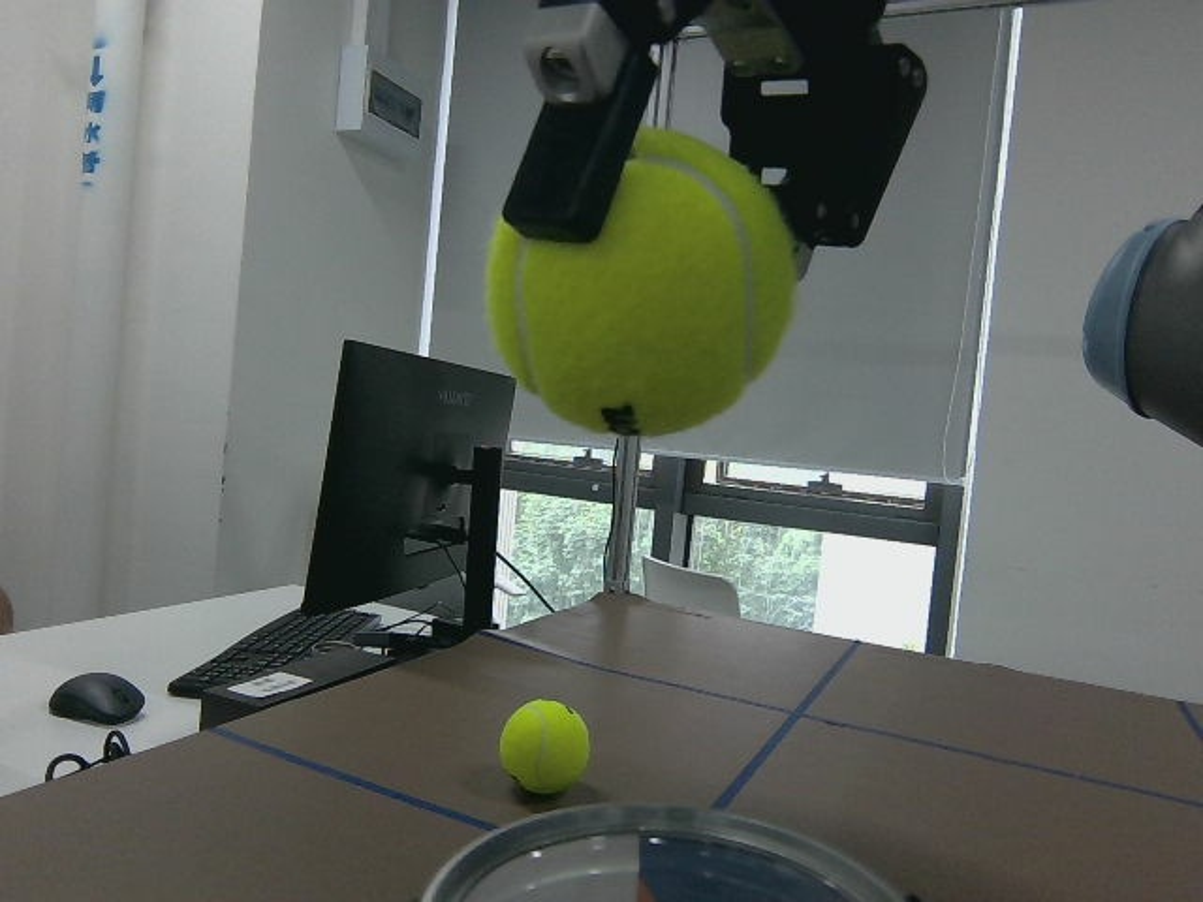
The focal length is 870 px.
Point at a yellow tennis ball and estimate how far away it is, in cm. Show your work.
Position in the image: (546, 733)
Endpoints: (513, 714), (578, 779)
Apparent size = √((578 − 513)² + (779 − 714)²) = 92 px
Physical size ≈ 6.8 cm
Depth = focal length × physical size ÷ apparent size = 870 × 6.8 ÷ 92 = 64.3 cm
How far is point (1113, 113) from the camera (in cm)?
220.3
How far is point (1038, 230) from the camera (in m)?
2.264
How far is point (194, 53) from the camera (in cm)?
227.0
